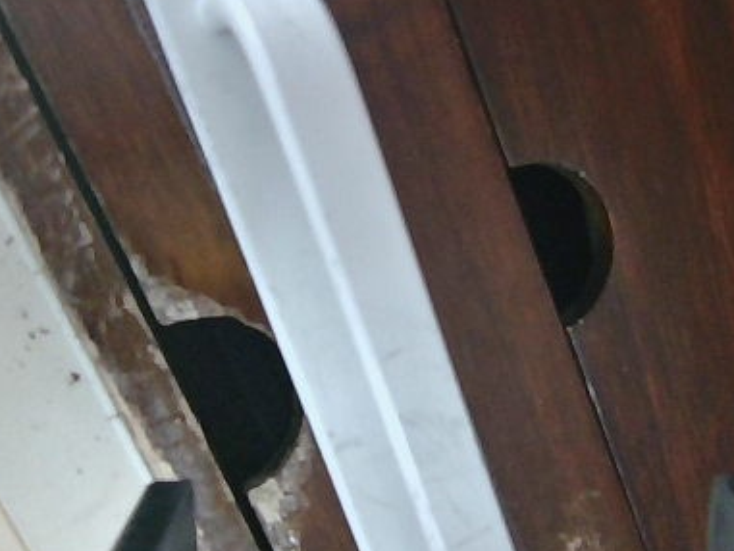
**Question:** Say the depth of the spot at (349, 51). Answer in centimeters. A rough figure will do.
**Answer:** 18

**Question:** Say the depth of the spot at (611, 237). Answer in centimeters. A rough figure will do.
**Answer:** 20

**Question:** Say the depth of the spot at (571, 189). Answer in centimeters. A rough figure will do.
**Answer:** 20

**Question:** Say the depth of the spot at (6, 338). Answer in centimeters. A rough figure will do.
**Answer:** 17

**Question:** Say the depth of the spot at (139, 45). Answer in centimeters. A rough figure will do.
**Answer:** 17

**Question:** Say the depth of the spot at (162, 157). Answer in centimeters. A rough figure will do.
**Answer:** 17

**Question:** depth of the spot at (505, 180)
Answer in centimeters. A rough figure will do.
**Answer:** 19

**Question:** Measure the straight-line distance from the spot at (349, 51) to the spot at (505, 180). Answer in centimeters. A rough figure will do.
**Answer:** 4

